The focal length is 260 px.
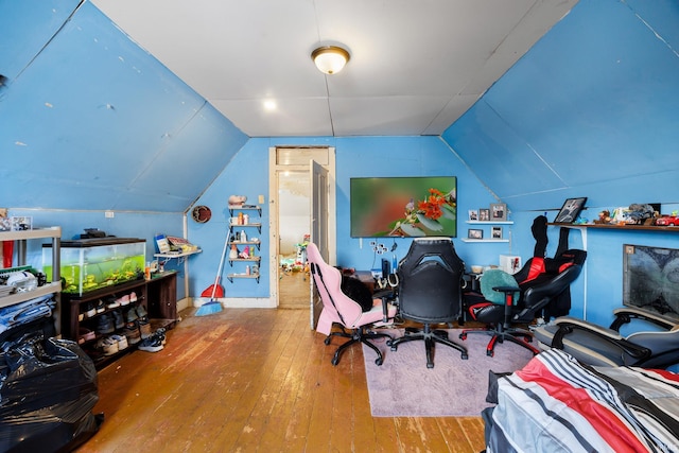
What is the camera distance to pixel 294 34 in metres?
1.81

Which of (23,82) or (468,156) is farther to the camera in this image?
(468,156)

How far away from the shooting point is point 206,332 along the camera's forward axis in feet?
10.3

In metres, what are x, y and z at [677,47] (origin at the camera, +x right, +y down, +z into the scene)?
(1.76, -0.94, 1.36)

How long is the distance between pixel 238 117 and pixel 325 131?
115cm

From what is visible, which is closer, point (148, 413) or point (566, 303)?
point (148, 413)

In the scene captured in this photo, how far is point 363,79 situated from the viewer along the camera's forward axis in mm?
2383

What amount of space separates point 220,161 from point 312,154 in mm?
1349

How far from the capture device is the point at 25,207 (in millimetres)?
2104

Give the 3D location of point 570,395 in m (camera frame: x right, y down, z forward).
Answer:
(0.76, 0.56, 0.86)

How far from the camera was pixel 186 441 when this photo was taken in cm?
160

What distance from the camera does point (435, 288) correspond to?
2381 millimetres

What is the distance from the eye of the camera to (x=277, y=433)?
1.66 meters

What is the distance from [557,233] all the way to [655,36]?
2.08 metres

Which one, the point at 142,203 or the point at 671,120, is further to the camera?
the point at 142,203

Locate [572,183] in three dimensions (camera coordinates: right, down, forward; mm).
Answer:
(2264, -423, 2533)

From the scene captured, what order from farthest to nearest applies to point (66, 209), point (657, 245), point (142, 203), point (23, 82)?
1. point (142, 203)
2. point (66, 209)
3. point (657, 245)
4. point (23, 82)

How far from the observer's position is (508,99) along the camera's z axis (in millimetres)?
2385

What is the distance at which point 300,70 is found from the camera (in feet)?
7.35

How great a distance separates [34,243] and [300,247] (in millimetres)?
5224

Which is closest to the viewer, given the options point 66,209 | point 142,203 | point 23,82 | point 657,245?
point 23,82

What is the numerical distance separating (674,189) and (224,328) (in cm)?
431

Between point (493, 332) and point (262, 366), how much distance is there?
7.81 ft
